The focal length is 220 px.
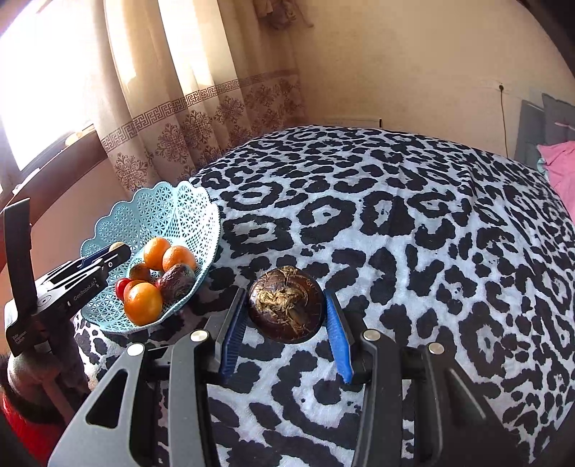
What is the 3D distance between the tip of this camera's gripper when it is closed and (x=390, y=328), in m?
0.097

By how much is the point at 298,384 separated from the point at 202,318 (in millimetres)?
112

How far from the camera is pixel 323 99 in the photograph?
138.4cm

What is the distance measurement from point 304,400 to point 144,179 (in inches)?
26.18

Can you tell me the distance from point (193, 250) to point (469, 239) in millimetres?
333

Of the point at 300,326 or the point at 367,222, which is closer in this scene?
the point at 300,326

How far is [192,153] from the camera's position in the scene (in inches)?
27.88

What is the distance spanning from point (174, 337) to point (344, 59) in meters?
1.670

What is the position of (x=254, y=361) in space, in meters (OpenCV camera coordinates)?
(-0.025, 0.102, 0.160)

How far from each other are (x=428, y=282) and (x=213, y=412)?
21.9cm

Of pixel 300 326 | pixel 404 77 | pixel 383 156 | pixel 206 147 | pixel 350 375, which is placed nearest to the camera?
pixel 350 375

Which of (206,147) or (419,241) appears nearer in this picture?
(419,241)

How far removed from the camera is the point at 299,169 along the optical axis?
13.76 inches

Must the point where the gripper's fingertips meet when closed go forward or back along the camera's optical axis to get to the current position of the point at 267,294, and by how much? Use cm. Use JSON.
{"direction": "back", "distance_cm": 2.2}

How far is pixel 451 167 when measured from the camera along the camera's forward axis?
0.285 m

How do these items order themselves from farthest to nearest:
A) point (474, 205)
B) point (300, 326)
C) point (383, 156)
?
point (383, 156) > point (474, 205) > point (300, 326)

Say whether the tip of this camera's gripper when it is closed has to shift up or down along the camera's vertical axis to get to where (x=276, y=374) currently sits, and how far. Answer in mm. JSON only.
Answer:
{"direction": "down", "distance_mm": 72}

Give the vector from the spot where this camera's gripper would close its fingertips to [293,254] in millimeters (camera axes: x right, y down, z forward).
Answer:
(7, -18, 101)

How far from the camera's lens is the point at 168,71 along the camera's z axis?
483mm

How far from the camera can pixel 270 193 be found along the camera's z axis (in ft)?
1.036

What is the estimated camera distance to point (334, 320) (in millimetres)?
93

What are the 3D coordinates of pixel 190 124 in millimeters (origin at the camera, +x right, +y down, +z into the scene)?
(-342, -404, 667)

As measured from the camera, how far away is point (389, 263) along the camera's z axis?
199 millimetres

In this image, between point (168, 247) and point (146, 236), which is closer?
point (168, 247)

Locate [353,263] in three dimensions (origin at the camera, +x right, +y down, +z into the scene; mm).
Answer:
(66, 26, 209)

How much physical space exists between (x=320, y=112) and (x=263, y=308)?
1699 millimetres

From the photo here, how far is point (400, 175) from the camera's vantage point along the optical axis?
0.292 metres
